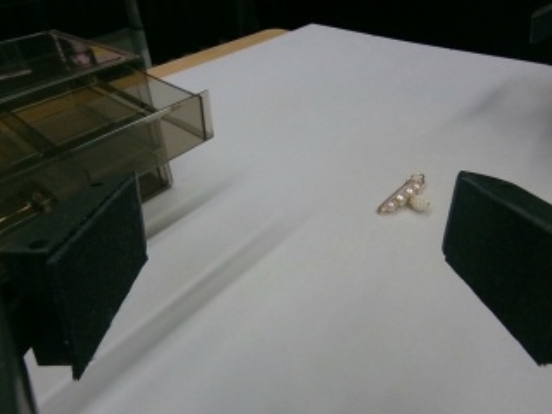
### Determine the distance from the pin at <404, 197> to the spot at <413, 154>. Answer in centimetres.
6.9

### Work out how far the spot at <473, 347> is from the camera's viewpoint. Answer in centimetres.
19.3

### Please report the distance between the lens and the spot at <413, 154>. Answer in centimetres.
33.9

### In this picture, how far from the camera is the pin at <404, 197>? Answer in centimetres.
28.9

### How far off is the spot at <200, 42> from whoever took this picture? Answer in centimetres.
220.1

